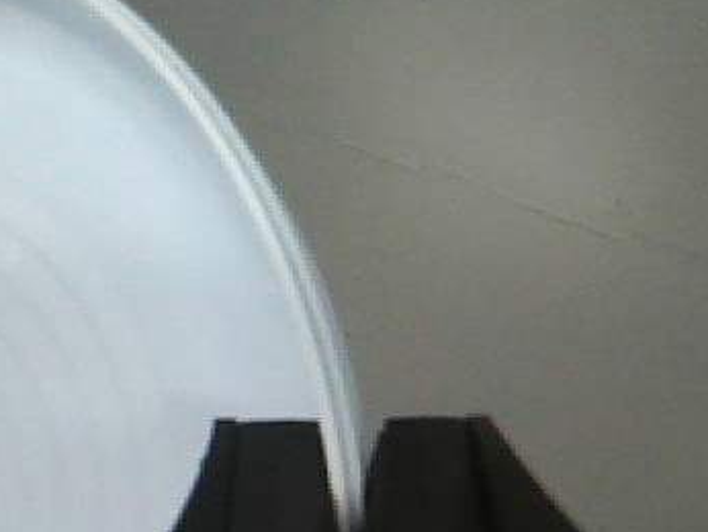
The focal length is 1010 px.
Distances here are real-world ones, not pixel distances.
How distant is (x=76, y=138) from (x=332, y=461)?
0.224 feet

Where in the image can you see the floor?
[676, 64]

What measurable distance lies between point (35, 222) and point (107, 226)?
0.01 m

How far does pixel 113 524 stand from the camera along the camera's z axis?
0.472ft

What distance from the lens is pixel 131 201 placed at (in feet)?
0.47

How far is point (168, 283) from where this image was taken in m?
0.14

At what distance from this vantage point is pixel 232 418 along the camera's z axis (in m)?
0.14

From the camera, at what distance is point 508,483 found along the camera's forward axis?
0.317ft

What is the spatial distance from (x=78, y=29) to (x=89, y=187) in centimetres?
2.2

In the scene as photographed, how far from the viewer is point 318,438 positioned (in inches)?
4.13

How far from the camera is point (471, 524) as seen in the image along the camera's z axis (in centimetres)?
9.3

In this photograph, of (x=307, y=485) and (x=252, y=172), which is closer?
(x=307, y=485)

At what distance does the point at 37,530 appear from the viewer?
148mm

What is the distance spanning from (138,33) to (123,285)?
35mm

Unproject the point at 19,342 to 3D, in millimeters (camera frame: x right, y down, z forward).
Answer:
(-49, 11, 149)

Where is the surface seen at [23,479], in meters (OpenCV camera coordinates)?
(-0.048, 0.031, 0.149)
